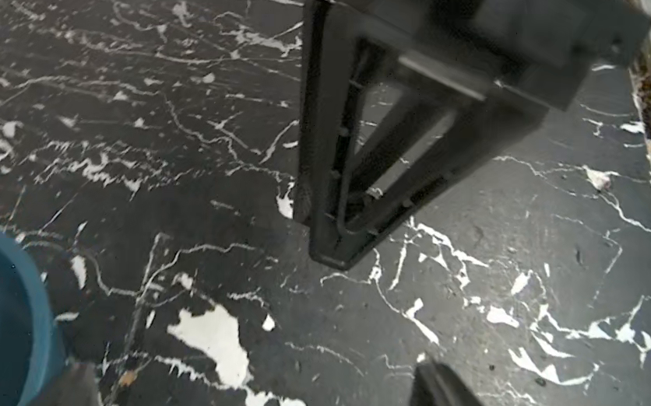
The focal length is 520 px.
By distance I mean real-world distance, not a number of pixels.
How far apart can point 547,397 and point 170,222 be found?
0.619 feet

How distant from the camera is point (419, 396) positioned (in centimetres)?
10.3

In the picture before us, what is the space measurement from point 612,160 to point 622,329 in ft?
0.29

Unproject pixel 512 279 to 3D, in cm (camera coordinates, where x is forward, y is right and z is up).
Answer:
(28.4, 8.9, -3.2)

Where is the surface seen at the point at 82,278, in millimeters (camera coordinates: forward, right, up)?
(253, -119, -33)

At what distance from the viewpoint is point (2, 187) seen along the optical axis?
26.3 centimetres

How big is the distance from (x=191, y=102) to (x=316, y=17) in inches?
6.07

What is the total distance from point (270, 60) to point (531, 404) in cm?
20.8

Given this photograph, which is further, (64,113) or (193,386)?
(64,113)

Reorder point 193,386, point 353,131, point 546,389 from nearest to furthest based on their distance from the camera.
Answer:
point 353,131 < point 193,386 < point 546,389

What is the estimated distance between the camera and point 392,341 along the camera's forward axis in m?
0.26

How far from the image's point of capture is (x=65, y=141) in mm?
276

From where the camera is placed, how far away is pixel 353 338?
262 mm

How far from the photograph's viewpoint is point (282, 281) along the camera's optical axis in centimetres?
26.7

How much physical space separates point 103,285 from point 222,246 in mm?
60

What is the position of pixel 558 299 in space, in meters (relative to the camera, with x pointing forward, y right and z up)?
(0.284, 0.110, -0.040)

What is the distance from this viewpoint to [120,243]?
26.1cm

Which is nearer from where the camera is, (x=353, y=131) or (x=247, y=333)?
(x=353, y=131)

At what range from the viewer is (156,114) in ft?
0.95

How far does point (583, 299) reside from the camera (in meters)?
0.28

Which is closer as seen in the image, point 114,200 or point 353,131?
point 353,131

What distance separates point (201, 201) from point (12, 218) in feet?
0.32

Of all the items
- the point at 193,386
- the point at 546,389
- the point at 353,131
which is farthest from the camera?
the point at 546,389
